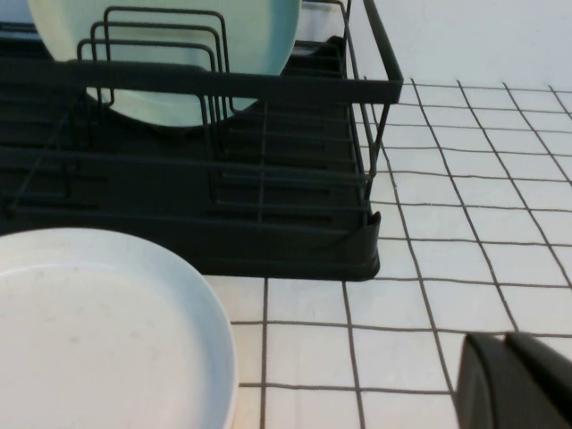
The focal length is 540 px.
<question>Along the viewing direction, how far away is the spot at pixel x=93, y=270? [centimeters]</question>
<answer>It's 32.2 cm away.</answer>
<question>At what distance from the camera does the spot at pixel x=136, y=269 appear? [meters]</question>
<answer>Close to 0.318 m.</answer>
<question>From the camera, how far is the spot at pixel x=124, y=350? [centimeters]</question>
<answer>Close to 29.7 cm.</answer>
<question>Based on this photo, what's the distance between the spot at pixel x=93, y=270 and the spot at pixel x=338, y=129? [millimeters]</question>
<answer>Best guess: 242 mm.</answer>
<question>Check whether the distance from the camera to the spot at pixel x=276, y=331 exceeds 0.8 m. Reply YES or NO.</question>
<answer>NO</answer>
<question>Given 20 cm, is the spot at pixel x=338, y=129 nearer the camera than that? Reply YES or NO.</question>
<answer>NO</answer>
